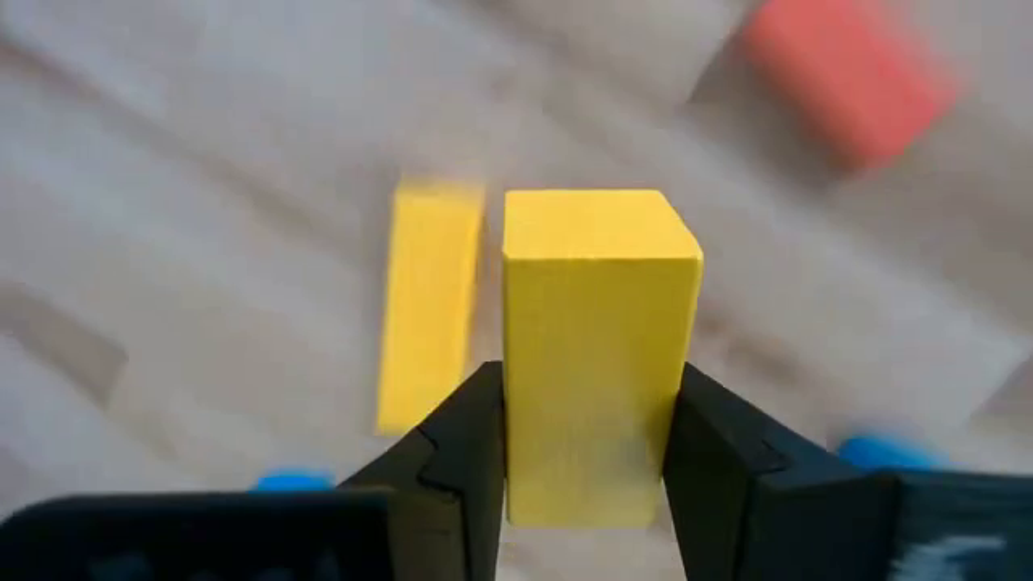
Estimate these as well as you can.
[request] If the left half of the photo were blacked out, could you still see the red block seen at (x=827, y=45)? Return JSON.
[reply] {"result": "yes"}
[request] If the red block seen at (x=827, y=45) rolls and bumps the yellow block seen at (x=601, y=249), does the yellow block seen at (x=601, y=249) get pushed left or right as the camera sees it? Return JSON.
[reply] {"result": "left"}
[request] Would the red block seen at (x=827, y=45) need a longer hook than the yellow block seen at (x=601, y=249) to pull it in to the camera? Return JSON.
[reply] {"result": "yes"}
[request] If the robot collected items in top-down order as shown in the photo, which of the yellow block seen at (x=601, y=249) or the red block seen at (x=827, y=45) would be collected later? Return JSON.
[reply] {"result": "the yellow block"}
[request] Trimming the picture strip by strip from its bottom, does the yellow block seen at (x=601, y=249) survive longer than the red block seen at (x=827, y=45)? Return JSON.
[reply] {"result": "no"}
